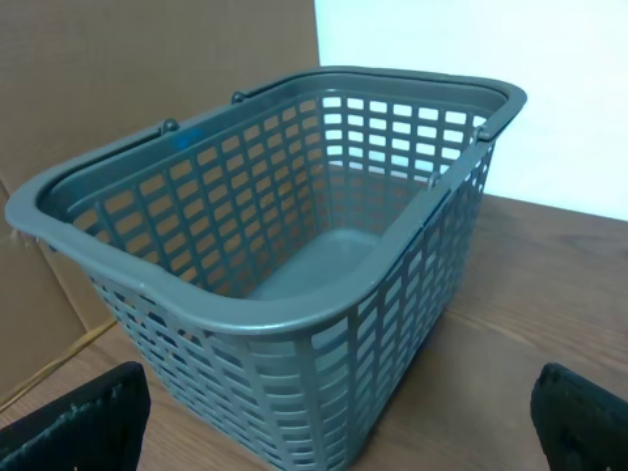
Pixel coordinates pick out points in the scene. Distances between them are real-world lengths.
direct distance pixel (611, 64)–pixel (623, 148): 131 millimetres
depth to pixel (623, 148): 635 millimetres
measured depth of pixel (62, 155): 485 millimetres
pixel (578, 122) / pixel (344, 119) distance: 385 millimetres
farther one between pixel (567, 153) and pixel (344, 119): pixel (567, 153)
measured distance pixel (567, 153) to pixel (446, 365): 438 millimetres
